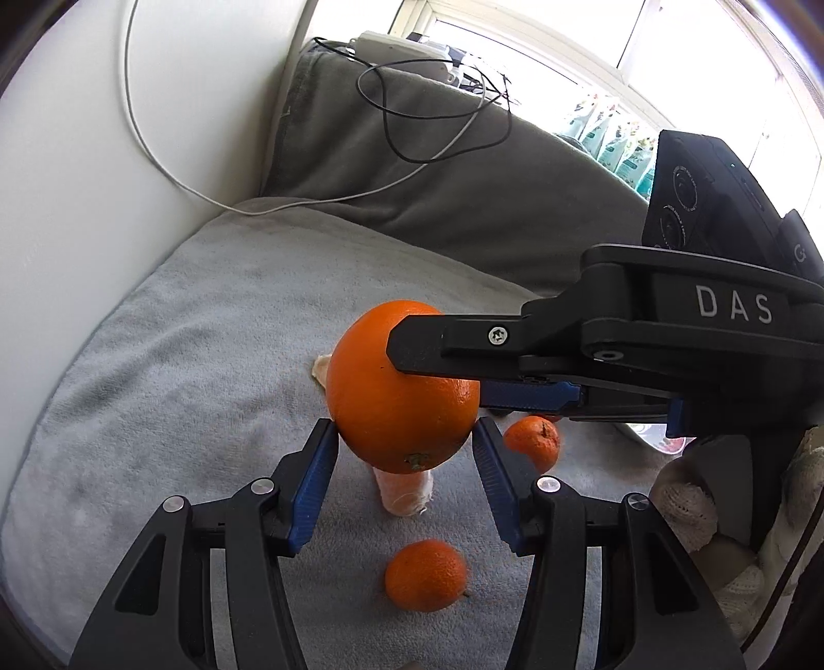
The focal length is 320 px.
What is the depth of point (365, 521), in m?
0.140
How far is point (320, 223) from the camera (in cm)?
31.9
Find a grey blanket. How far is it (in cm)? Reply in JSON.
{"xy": [190, 391], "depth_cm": 15.1}
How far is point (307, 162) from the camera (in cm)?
32.9
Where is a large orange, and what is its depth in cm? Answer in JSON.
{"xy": [405, 424], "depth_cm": 10.1}
